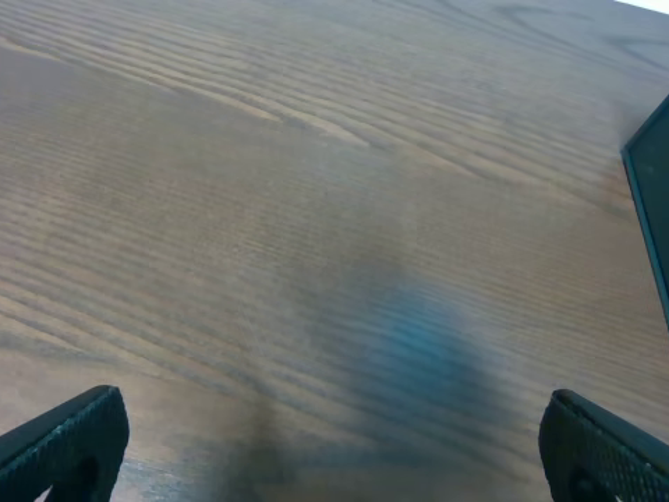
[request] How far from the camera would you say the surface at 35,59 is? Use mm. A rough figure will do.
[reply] 305 millimetres
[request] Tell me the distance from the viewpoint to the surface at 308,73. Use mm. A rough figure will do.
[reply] 340 millimetres
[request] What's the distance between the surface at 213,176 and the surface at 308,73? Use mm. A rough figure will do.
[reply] 126 millimetres
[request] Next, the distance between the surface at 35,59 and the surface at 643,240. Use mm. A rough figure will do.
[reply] 420 millimetres
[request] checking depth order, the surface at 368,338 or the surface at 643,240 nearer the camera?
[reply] The surface at 368,338
